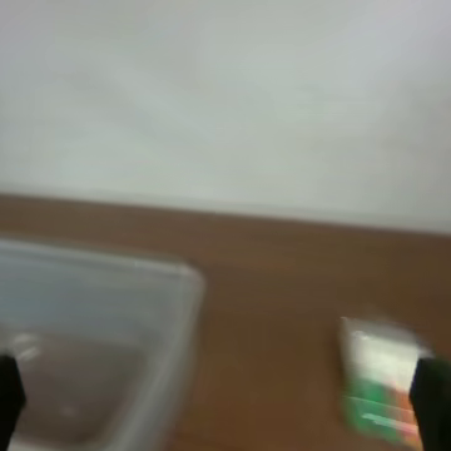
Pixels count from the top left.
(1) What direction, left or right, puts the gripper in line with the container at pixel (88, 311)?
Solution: Left
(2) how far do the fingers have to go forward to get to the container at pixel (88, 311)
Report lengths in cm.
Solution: 26.0 cm
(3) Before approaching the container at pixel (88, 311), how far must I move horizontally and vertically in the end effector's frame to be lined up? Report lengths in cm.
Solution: 12.5 cm to the left, then 17.7 cm down
